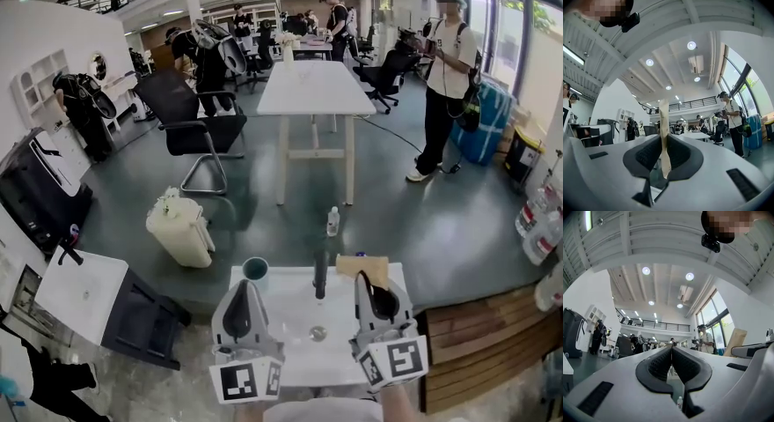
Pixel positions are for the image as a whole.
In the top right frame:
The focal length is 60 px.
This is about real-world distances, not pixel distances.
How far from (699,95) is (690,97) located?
949 millimetres

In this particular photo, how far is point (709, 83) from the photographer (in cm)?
486.7

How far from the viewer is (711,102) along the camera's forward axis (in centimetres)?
501.4

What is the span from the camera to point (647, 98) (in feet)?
24.685

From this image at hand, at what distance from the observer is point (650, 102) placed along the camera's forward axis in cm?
746.7

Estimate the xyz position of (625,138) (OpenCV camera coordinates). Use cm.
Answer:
(-207.2, 165.2, 247.1)

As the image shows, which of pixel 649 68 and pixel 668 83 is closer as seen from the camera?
pixel 649 68

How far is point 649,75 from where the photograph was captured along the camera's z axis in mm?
5466

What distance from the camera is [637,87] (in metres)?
6.608

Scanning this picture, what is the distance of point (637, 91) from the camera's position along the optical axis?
717.4cm

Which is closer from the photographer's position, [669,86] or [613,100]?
[613,100]

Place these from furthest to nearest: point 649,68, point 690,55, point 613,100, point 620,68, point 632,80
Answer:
point 632,80, point 649,68, point 690,55, point 613,100, point 620,68

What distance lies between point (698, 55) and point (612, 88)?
5589 millimetres

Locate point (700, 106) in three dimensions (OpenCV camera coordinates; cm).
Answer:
(275.5, 13.3, 506.6)

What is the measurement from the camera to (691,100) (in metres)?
5.723

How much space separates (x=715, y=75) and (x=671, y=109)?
4970mm

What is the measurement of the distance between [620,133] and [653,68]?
17.432 feet
